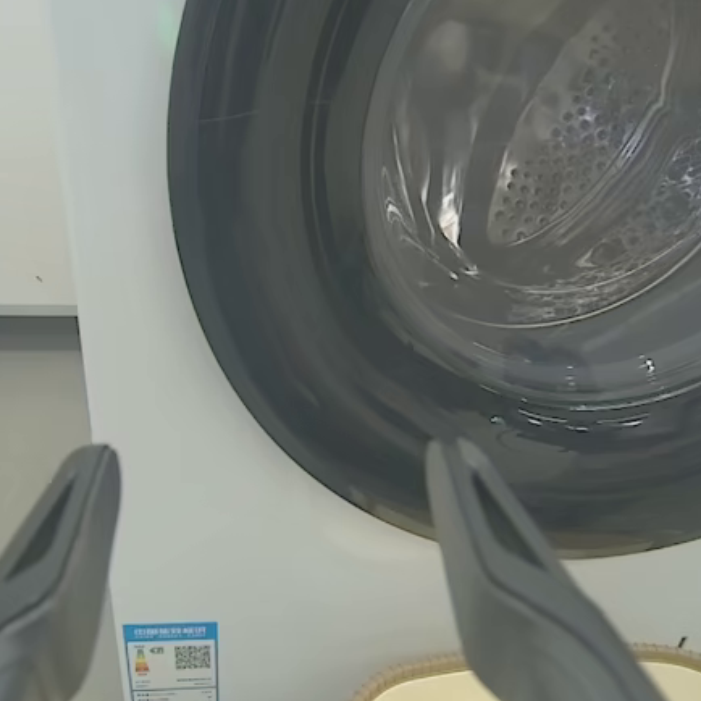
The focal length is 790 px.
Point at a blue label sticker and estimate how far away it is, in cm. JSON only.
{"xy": [172, 674], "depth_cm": 56.4}
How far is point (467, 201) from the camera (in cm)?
45.5
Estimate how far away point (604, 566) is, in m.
0.542
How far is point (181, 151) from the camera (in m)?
0.357
